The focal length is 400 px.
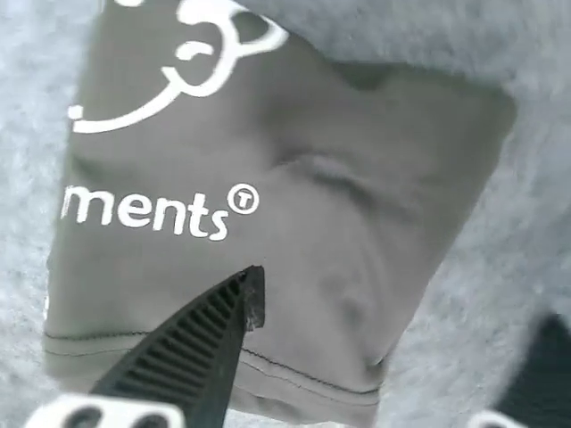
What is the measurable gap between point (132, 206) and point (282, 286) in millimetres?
71

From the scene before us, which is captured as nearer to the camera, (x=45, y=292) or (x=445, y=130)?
(x=445, y=130)

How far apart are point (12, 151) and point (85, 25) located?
63 mm

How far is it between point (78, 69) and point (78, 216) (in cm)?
6.1

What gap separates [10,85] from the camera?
6.20 inches

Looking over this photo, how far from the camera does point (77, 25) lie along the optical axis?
148mm

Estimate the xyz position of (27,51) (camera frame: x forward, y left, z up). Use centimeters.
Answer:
(15.2, 10.2, 6.2)

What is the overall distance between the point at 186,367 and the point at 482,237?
0.142 m

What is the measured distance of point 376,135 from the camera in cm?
15.0

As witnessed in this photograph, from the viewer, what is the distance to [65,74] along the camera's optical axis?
0.155 meters

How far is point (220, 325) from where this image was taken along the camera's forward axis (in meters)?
0.103

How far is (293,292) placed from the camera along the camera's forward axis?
0.176 m

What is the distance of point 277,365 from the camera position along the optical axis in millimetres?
196

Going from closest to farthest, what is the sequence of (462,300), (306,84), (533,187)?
1. (306,84)
2. (533,187)
3. (462,300)

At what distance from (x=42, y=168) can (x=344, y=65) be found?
132mm

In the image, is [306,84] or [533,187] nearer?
[306,84]

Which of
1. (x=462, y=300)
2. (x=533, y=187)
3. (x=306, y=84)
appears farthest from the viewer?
(x=462, y=300)

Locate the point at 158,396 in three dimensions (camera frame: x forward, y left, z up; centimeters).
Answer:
(8.0, 2.7, -3.6)

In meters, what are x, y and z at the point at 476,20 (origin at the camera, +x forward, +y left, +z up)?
(0.143, -0.065, 0.069)

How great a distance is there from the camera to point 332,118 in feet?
0.486

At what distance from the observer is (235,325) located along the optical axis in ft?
0.352

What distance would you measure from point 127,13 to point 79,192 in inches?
2.93

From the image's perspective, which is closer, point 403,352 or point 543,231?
point 543,231
